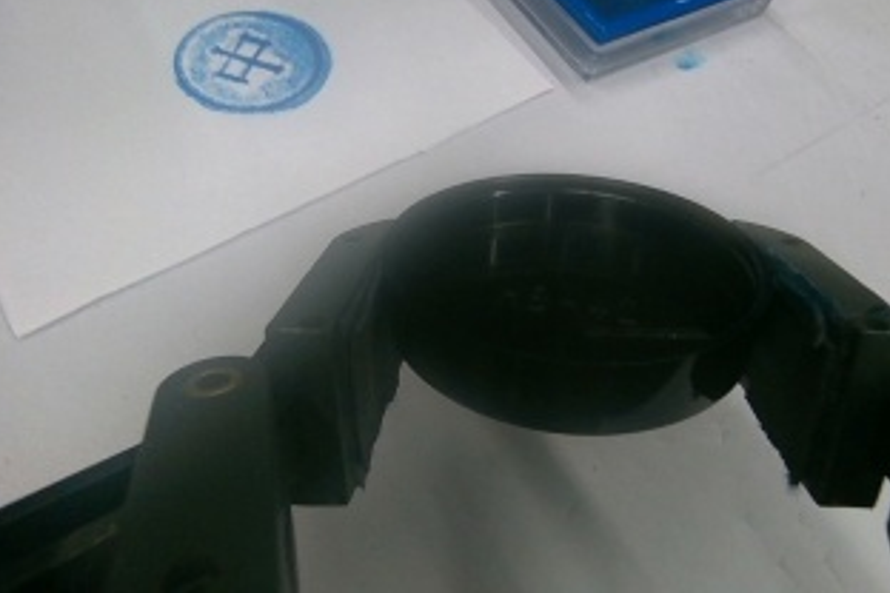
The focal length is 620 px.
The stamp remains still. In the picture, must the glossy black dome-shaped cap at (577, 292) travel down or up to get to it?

up

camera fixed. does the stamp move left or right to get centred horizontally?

right

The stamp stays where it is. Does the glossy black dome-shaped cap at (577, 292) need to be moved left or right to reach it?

left

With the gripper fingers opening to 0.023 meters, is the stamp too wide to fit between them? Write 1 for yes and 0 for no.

1

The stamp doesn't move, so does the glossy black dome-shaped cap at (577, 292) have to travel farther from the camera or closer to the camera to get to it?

farther

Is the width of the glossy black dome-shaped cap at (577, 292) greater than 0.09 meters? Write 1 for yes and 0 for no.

0

